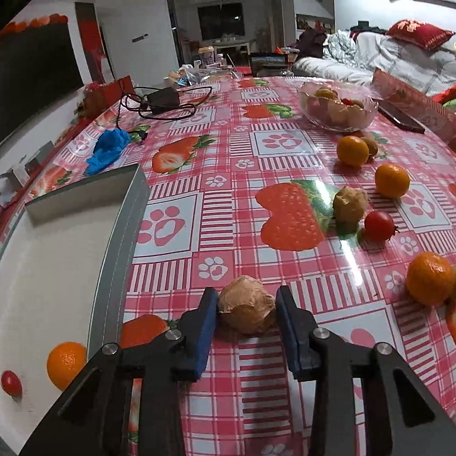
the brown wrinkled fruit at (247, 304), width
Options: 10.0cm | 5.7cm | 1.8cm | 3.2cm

3.2cm

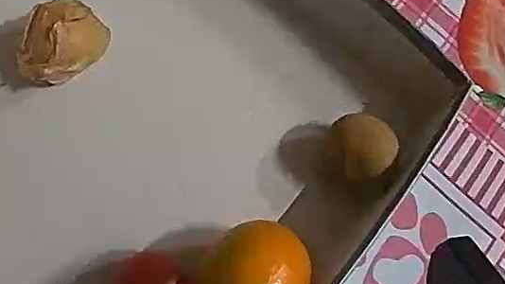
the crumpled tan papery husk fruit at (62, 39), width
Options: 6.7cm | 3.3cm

3.3cm

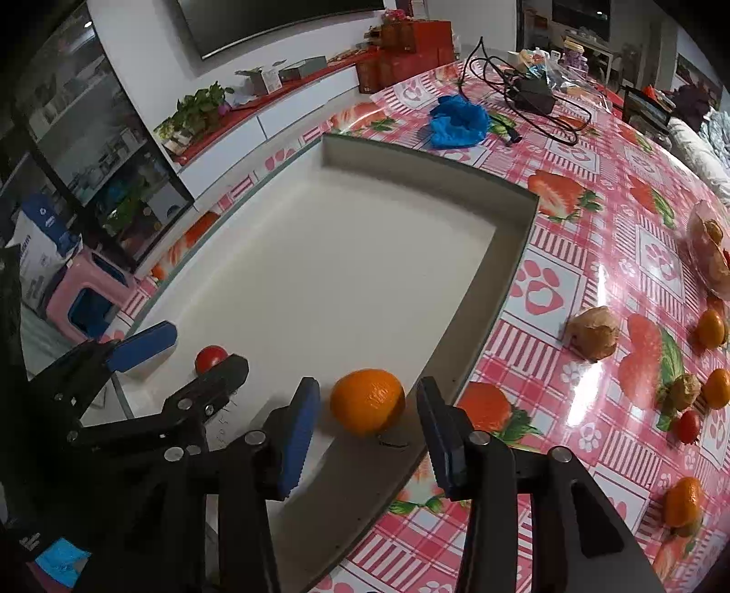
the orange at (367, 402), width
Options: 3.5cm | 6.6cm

3.5cm

